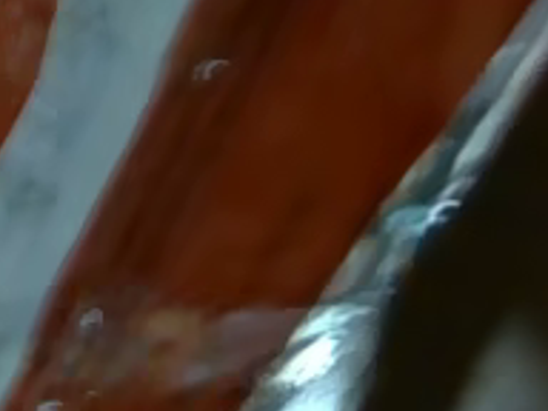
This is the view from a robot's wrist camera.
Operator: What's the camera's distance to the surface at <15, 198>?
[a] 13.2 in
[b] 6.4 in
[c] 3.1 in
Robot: c
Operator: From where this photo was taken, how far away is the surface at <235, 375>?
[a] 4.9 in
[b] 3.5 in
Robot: b
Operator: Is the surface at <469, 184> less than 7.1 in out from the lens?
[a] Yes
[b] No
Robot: a
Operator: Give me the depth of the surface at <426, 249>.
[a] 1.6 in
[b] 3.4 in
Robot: b
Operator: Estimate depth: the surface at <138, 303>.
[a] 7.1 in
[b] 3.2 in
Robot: b
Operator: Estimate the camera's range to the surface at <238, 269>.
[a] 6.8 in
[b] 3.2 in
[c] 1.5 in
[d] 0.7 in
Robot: b
